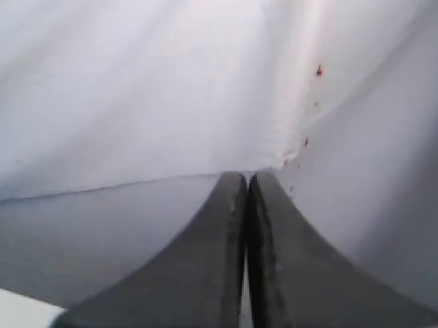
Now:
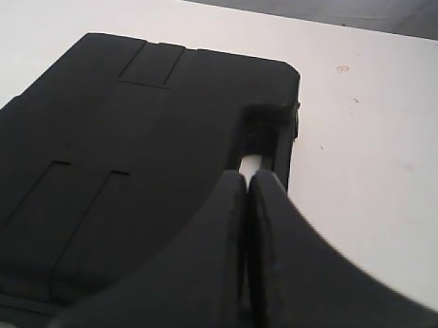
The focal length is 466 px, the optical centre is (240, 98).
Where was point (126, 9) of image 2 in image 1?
[10, 326]
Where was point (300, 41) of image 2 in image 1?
out of view
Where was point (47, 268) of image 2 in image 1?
out of view
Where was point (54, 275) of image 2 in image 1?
out of view
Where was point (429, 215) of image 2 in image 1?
out of view
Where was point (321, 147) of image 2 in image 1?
out of view
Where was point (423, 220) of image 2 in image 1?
out of view
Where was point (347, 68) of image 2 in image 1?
out of view
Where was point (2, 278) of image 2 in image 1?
out of view
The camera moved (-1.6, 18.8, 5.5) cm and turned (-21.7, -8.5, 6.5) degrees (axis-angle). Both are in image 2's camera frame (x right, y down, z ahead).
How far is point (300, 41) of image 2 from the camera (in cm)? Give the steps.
In image 1: out of view, so can't triangulate
Depth by eye ~ 61.9 cm
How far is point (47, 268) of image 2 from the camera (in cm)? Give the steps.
In image 1: out of view, so can't triangulate
Depth by eye ~ 23.8 cm
